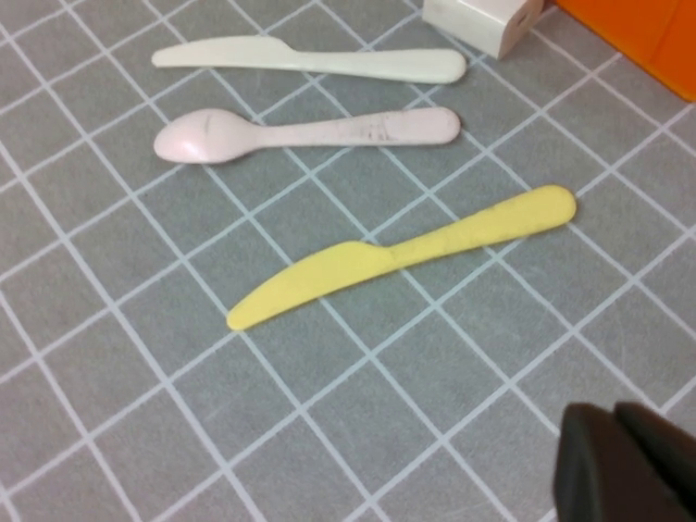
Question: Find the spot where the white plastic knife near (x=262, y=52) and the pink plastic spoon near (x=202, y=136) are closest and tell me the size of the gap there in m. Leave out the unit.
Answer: 0.02

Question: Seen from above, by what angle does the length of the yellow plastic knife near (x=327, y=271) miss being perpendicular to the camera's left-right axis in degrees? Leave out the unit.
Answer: 76

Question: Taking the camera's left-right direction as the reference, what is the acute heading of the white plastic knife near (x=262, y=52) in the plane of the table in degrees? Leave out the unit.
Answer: 8

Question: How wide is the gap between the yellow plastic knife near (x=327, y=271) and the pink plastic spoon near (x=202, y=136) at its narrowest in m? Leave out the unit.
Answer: 0.04

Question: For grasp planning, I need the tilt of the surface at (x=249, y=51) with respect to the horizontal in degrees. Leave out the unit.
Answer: 1

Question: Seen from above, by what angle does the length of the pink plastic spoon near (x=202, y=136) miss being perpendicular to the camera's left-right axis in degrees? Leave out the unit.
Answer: 88

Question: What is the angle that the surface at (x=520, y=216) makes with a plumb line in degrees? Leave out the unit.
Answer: 86

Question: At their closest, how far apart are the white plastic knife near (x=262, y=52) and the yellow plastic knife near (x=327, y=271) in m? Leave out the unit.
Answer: 0.08

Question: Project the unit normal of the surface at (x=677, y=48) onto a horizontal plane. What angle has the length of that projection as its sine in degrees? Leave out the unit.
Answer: 90

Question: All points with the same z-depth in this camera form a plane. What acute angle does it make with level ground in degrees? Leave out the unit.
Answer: 27

